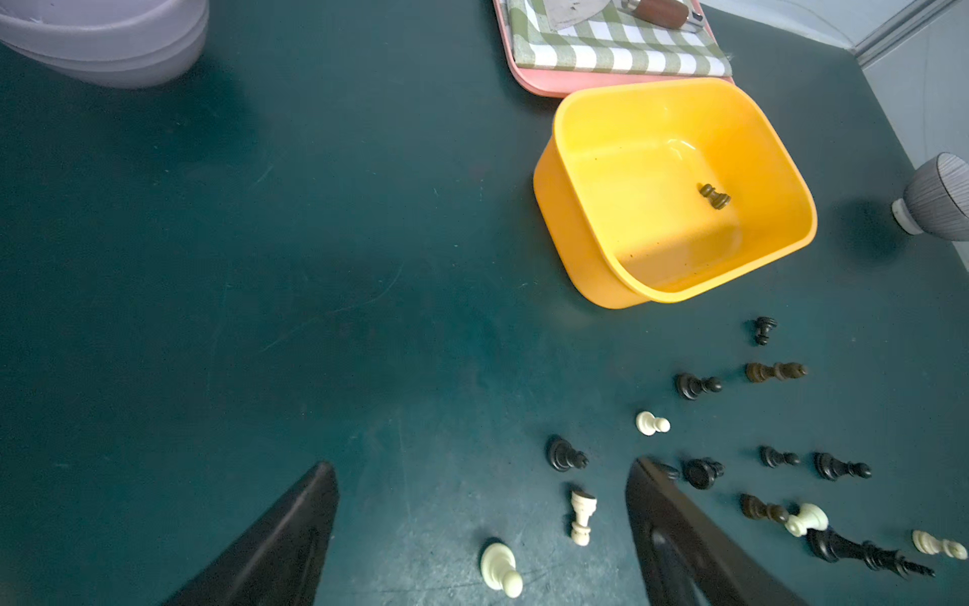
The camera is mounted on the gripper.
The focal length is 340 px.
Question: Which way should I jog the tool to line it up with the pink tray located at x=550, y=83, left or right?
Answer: right

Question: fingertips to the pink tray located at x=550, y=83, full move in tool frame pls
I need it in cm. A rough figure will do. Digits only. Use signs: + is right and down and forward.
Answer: [7, -11, 32]

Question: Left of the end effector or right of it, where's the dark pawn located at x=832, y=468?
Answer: right

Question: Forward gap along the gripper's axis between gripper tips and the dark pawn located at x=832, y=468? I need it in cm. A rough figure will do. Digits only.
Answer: 13

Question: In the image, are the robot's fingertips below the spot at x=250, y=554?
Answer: no

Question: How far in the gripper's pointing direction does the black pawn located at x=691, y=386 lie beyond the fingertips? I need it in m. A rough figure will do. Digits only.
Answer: 0.15

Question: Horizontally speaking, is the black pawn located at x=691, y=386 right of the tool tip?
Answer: yes

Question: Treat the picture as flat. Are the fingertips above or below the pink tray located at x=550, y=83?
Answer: below

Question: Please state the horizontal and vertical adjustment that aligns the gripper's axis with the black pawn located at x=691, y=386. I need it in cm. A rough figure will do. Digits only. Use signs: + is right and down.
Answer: [17, 10]

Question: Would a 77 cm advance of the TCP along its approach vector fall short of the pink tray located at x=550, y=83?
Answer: no

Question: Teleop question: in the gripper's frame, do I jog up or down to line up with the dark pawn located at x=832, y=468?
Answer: down

